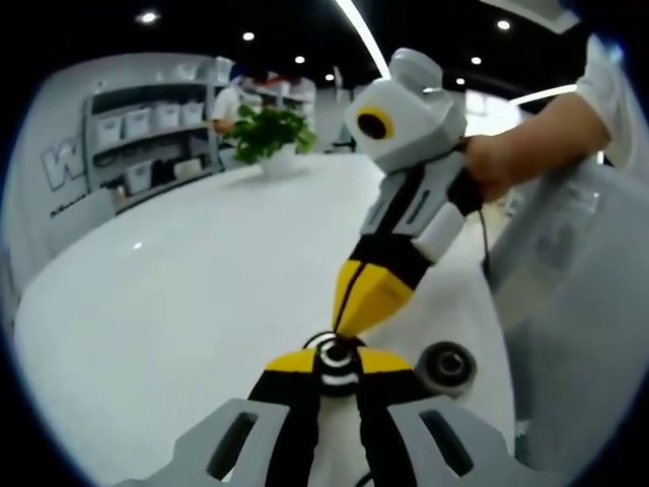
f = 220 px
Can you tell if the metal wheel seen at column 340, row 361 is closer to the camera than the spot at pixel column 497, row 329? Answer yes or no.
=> yes
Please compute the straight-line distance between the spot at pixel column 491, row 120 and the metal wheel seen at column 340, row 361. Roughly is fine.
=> 558cm
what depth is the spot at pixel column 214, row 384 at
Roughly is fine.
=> 11cm
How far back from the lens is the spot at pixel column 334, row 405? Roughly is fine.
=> 11cm
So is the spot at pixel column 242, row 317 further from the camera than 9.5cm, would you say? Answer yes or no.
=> yes
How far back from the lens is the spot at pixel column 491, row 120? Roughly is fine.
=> 320cm
